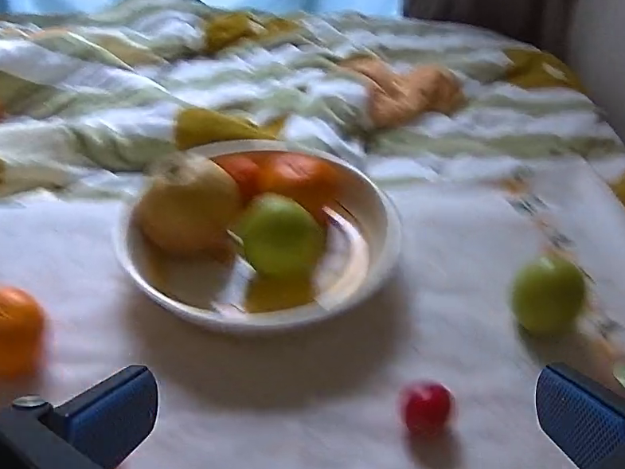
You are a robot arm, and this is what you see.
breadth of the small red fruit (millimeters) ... 28
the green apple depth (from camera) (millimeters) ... 370
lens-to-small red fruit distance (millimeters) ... 314
